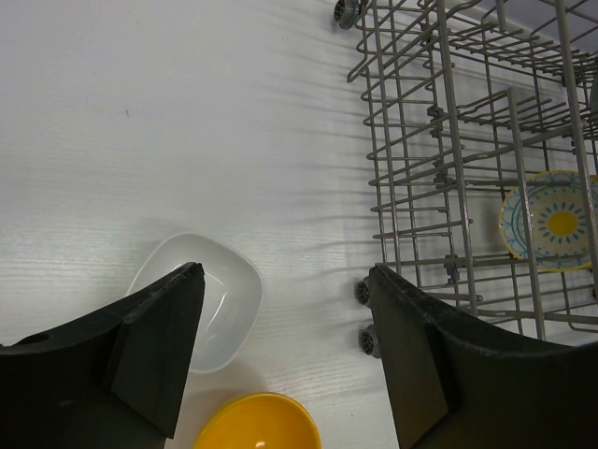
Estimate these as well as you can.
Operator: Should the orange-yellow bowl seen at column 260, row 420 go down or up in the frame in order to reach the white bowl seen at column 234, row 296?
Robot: up
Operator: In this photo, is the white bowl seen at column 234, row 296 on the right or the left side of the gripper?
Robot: left
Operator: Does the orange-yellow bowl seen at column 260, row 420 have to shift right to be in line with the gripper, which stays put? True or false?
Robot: true
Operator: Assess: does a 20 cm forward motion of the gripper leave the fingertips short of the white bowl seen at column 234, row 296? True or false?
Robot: false
